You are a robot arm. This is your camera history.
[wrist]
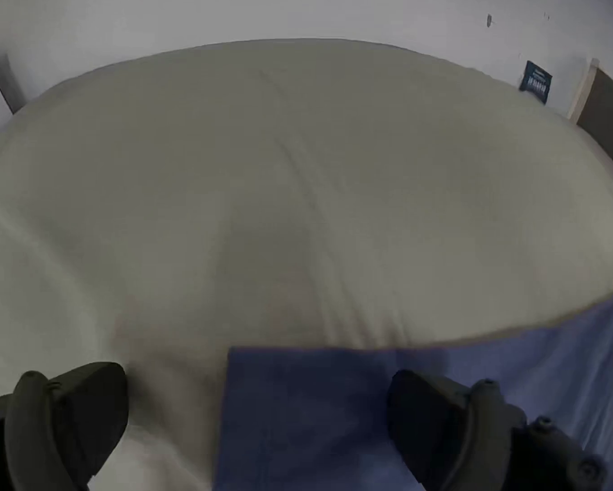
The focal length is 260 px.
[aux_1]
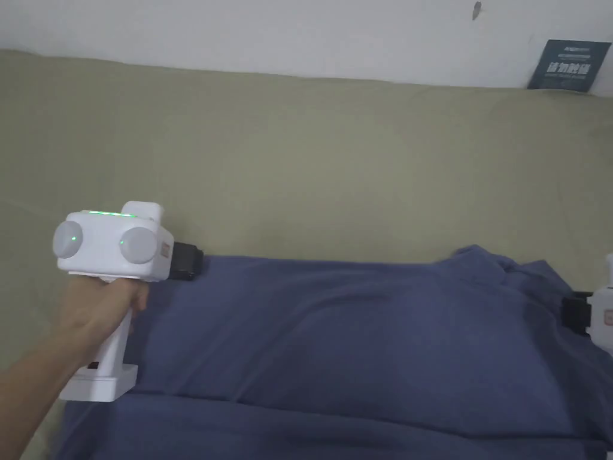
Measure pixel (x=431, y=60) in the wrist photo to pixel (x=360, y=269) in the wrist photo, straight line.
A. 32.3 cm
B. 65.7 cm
B. 65.7 cm

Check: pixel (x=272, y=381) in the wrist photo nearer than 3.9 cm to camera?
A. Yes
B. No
B. No

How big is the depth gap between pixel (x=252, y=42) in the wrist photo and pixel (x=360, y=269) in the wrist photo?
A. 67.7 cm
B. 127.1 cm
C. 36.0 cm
C. 36.0 cm

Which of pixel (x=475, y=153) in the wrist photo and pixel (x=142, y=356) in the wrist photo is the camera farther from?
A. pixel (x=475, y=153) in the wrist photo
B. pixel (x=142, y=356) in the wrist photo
A. pixel (x=475, y=153) in the wrist photo

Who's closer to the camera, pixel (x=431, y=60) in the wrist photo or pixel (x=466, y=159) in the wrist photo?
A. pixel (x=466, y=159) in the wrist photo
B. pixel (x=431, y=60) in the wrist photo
A. pixel (x=466, y=159) in the wrist photo

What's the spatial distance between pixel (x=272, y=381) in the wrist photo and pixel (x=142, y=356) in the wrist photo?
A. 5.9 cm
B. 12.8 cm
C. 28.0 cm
A. 5.9 cm

